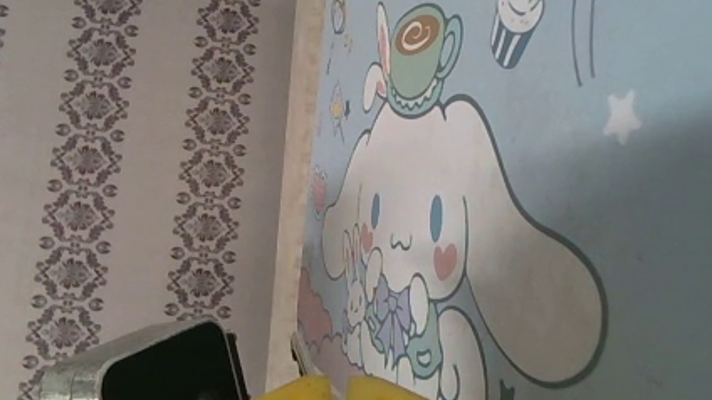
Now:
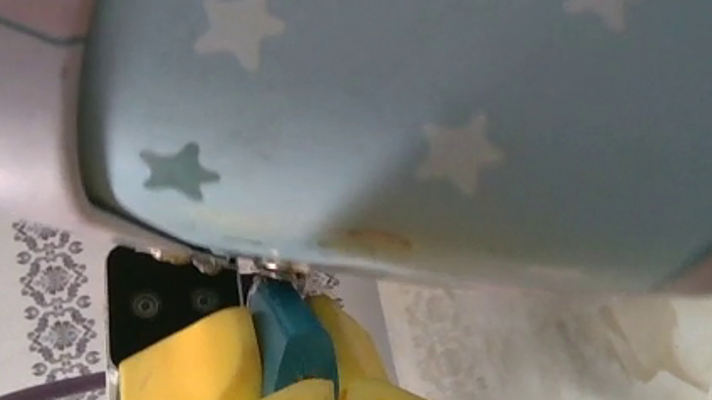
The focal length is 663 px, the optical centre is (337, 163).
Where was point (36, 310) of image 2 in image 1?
out of view
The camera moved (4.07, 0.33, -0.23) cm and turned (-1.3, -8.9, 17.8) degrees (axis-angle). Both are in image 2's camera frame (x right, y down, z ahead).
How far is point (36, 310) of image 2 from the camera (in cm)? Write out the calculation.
Same point in image 1: out of view, so can't triangulate
Depth ≈ 70.5 cm
